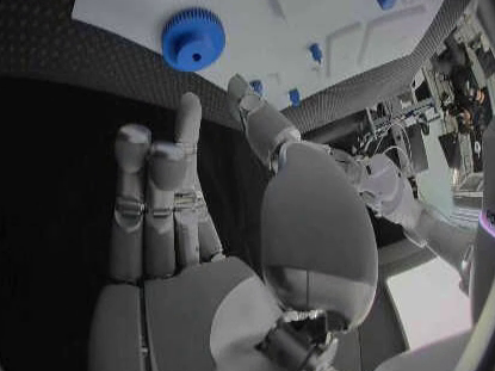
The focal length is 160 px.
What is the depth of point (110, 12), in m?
0.086
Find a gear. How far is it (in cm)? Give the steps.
Pixel: (193, 37)
Opposite edges: (193, 8), (193, 70)
Apparent span = 70 - 8 = 62 px
True span ≈ 5.0 cm
Depth = focal length · true span / apparent span = 160 · 5.0 / 62 = 12.9 cm
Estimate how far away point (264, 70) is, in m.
0.219
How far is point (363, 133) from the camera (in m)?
1.165
